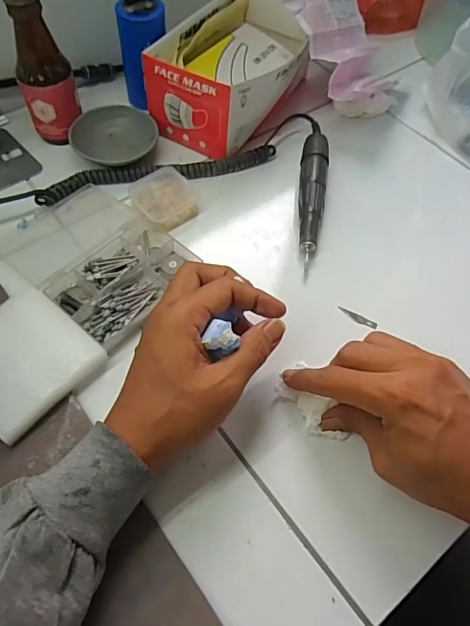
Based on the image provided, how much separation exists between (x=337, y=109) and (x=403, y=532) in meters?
0.460

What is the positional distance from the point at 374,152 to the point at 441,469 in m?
0.390

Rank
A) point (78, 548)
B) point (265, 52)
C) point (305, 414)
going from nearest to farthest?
point (78, 548) < point (305, 414) < point (265, 52)

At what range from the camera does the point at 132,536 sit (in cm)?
29.6

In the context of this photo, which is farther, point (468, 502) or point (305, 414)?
point (305, 414)

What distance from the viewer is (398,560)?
0.303 metres

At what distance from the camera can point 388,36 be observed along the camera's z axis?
2.121 feet

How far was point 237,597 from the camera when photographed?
283 millimetres

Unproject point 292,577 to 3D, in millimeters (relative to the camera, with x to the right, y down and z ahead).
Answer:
(37, 173, 293)

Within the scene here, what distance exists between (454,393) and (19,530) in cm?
25.5

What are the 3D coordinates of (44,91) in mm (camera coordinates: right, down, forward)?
(-185, -214, 433)

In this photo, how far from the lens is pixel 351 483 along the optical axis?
0.328 m

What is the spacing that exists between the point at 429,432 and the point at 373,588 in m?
0.117

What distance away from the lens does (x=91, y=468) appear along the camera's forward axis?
25.8cm

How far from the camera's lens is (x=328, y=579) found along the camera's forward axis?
0.294 meters

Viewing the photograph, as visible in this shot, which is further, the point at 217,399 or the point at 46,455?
the point at 46,455

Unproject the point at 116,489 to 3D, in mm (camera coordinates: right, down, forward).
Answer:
(-69, 103, 261)

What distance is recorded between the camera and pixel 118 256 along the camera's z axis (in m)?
0.403

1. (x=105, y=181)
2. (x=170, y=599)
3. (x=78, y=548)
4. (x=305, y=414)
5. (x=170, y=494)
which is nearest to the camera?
(x=78, y=548)

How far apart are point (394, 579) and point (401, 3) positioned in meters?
0.689

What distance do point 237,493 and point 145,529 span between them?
67mm

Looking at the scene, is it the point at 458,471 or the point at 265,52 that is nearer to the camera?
the point at 458,471

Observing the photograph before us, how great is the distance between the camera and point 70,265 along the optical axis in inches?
15.22
